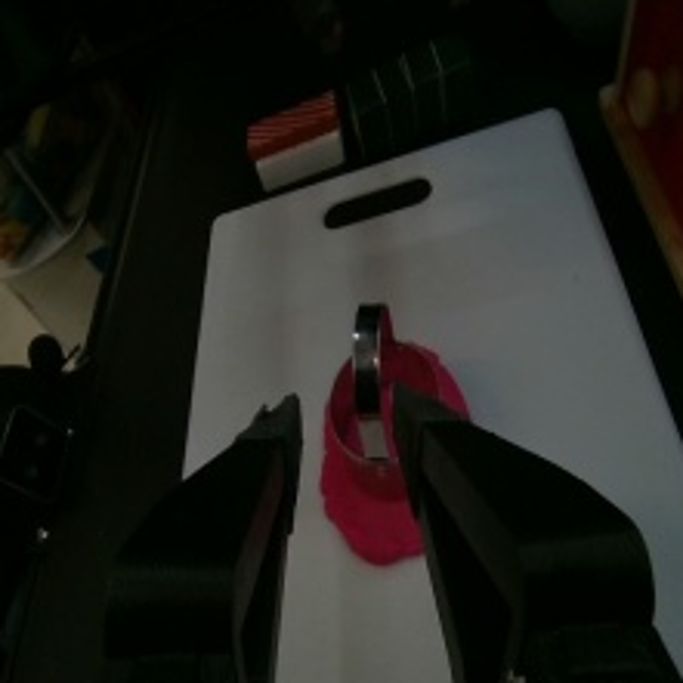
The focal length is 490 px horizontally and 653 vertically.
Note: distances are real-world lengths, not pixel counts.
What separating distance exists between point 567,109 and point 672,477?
8.37 inches

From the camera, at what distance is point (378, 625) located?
24.0 centimetres

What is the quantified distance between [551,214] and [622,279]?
54 mm

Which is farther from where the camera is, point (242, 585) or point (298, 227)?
point (298, 227)

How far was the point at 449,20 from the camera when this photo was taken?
0.45 m

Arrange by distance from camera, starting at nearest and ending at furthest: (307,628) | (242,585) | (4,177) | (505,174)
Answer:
(242,585), (307,628), (505,174), (4,177)

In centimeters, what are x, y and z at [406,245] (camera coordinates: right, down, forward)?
(4.5, -5.0, 34.1)

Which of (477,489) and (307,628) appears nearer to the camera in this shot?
(477,489)

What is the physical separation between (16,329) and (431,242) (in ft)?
4.06

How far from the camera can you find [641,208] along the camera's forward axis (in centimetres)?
29.9

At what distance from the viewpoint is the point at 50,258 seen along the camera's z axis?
110.1cm

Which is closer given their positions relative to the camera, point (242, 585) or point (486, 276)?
point (242, 585)

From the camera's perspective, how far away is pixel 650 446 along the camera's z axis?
24.1 cm

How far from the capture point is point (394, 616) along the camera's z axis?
0.24 m

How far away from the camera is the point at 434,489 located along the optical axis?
115 mm

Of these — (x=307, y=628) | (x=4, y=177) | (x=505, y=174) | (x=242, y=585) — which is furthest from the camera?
(x=4, y=177)

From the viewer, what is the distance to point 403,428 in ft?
0.44

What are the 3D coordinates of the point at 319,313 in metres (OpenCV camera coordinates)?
(-0.015, -0.014, 0.337)

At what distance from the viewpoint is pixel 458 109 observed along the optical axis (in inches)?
14.85

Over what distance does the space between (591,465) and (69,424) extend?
34.8cm

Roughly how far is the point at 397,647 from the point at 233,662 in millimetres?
187

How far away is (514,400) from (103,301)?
1.104 feet

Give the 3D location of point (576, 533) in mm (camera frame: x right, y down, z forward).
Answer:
(36, 22, 74)
